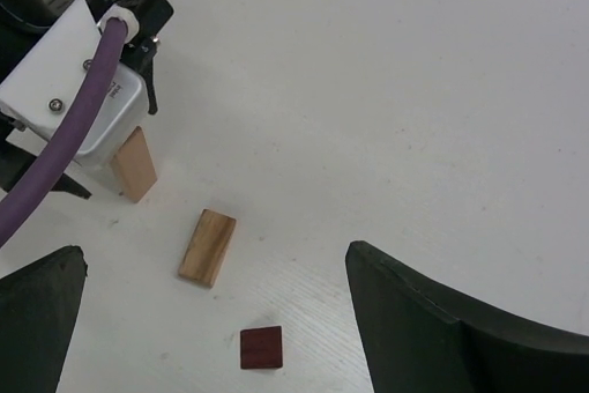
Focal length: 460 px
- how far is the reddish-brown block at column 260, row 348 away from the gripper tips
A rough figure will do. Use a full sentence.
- The reddish-brown block at column 260, row 348 sits 22 cm from the gripper's fingertips.
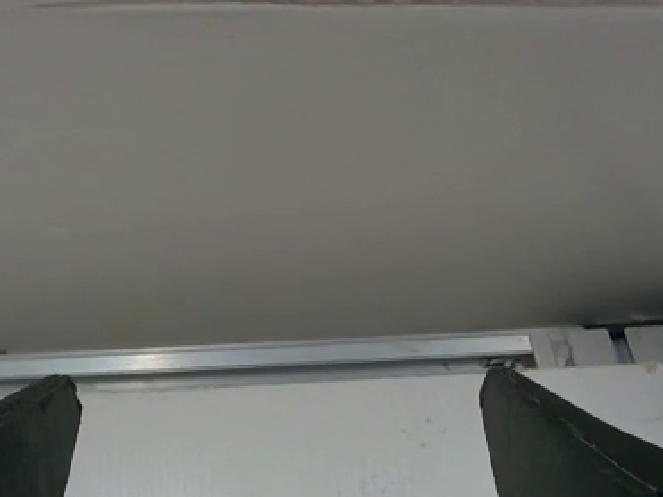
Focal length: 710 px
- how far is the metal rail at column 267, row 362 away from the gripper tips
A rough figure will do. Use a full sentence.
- The metal rail at column 267, row 362 sits 18 cm from the gripper's fingertips.
